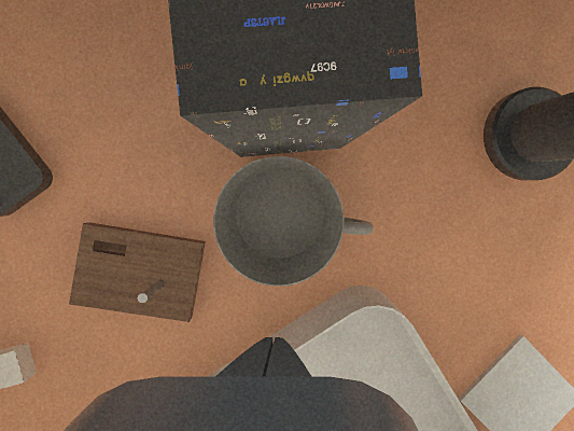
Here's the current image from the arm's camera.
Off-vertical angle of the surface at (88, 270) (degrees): 90
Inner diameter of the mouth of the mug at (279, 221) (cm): 9.7
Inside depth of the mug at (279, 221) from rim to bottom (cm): 7.7
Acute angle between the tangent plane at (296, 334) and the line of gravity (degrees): 0
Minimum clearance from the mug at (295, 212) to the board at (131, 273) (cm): 3.2
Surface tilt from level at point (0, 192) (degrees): 0
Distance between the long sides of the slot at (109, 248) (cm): 1.0
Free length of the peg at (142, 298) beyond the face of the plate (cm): 4.9
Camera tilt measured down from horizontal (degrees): 86
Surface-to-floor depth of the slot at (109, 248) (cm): 1.0
